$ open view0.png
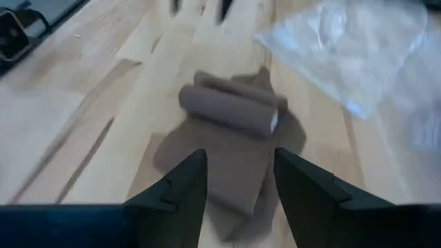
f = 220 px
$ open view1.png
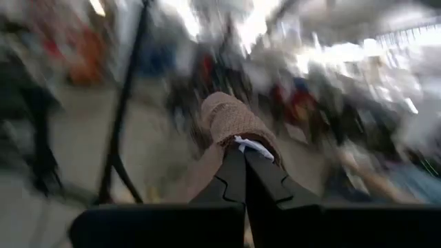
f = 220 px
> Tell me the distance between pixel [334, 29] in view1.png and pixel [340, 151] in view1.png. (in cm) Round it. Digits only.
230
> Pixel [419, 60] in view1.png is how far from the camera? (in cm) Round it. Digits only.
317
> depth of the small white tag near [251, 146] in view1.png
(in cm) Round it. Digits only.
11
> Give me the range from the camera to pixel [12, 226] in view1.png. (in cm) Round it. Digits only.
87
